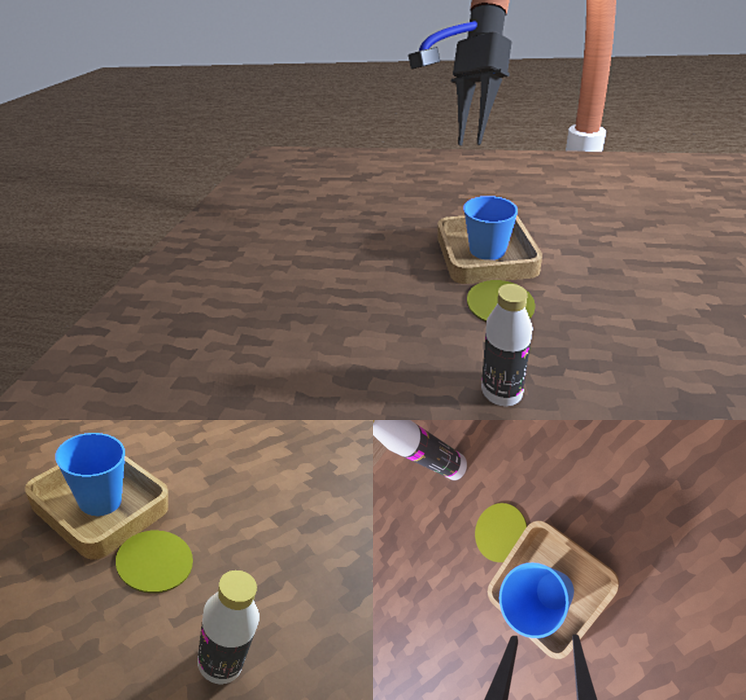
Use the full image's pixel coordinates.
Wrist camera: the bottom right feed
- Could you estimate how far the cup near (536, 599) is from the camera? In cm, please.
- About 32.3 cm.
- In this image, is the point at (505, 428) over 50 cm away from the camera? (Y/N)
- N.
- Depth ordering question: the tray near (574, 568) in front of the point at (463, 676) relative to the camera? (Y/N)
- Y.
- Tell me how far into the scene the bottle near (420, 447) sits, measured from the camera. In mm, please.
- About 299 mm.
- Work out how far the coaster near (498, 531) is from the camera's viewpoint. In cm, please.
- About 35.6 cm.
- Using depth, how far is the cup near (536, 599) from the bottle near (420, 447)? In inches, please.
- About 10.8 in.
